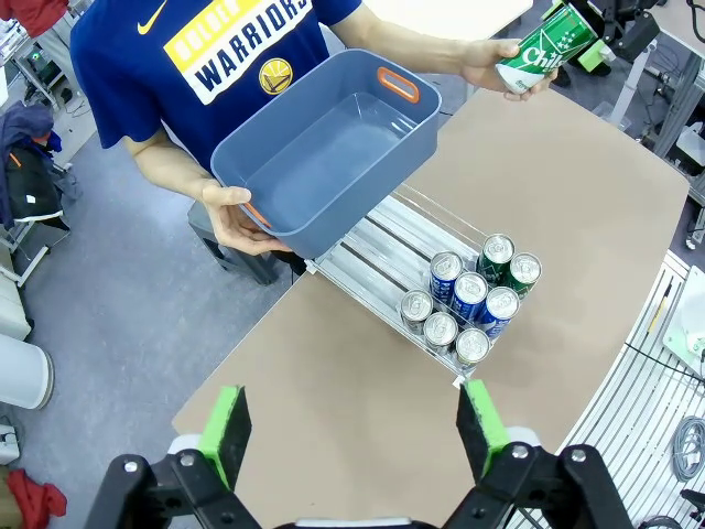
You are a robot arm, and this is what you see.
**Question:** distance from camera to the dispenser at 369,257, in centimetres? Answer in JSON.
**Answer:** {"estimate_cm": 78.4}

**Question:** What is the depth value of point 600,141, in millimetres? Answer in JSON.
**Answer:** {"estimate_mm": 799}

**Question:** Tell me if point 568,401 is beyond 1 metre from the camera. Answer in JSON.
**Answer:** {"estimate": false}

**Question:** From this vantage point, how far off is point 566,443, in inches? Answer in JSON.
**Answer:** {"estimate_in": 27.3}

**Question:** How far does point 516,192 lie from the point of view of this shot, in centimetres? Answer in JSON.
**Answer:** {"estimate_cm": 78.5}

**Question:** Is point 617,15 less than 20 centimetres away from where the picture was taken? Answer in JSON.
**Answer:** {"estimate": false}

